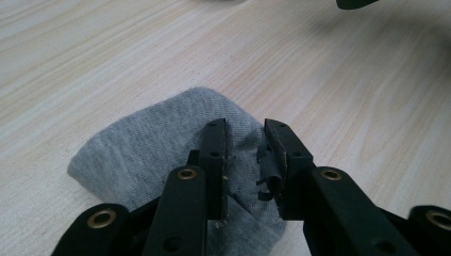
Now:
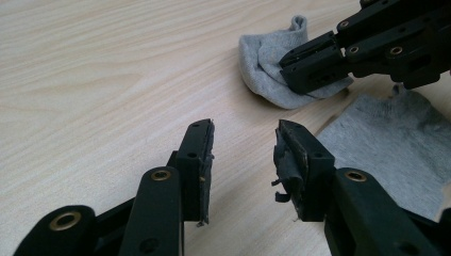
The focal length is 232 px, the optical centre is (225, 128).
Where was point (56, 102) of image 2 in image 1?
out of view
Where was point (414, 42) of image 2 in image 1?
moved
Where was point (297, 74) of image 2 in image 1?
moved
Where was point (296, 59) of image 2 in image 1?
moved
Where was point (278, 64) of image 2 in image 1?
moved
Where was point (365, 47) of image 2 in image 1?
moved
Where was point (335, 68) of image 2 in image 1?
moved
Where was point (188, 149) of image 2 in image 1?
on the gripper
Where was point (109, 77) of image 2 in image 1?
out of view
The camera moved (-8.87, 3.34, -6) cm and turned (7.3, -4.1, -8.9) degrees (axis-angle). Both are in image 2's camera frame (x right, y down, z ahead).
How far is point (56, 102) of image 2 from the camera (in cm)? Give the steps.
Match in image 1: out of view, so can't triangulate
Depth ~ 14.4 cm
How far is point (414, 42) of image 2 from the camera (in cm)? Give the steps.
Match in image 1: it moved, so can't triangulate
Depth ~ 12.0 cm
